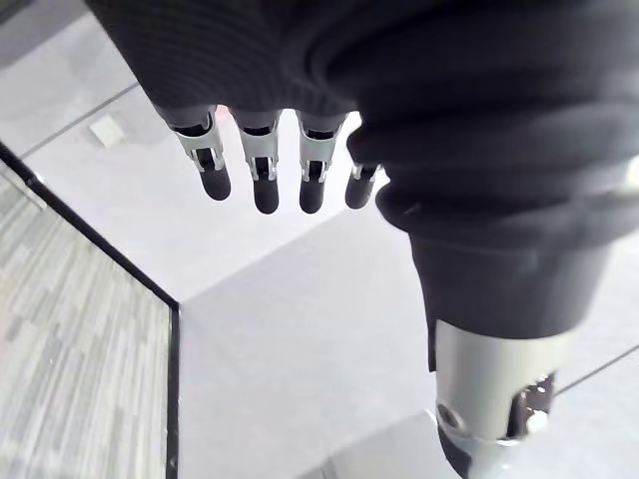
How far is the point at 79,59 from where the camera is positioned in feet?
3.06

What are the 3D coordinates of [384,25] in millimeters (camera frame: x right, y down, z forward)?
(18, -70, 95)

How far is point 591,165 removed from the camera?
10.0cm

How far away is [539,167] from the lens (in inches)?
4.03

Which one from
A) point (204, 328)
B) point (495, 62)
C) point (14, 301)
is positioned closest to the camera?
point (495, 62)

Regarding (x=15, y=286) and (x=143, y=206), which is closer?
(x=15, y=286)

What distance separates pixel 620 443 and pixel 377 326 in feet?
2.11

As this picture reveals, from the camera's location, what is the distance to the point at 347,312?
115.7cm

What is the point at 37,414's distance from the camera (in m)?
0.70

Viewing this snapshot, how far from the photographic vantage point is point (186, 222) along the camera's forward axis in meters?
1.32

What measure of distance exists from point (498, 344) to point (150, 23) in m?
0.20

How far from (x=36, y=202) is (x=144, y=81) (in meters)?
1.33

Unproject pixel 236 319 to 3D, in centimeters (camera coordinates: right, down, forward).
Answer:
(-41.4, 32.3, 136.1)

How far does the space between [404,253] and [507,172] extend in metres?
1.19

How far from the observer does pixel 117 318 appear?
112.6cm

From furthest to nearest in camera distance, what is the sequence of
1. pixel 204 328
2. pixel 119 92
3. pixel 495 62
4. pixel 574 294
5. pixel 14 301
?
pixel 204 328
pixel 119 92
pixel 14 301
pixel 574 294
pixel 495 62

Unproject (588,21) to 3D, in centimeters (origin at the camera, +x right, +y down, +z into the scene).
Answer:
(6.9, -6.0, 7.7)

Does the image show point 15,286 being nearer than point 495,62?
No

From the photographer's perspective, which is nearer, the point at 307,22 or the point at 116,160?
the point at 307,22

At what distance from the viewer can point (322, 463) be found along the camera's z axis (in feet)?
2.72

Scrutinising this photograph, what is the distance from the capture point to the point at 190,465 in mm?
965

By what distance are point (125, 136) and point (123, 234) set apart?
0.40m

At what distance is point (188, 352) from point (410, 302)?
3.224 feet
